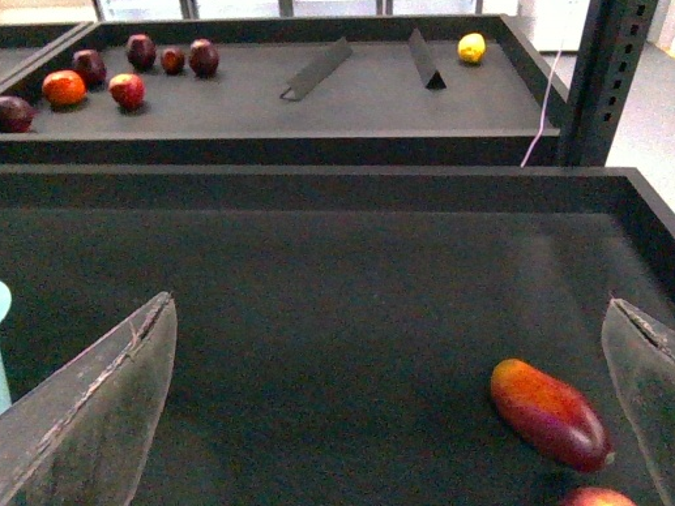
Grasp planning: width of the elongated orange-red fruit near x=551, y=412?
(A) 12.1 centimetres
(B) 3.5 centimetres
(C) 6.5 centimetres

C

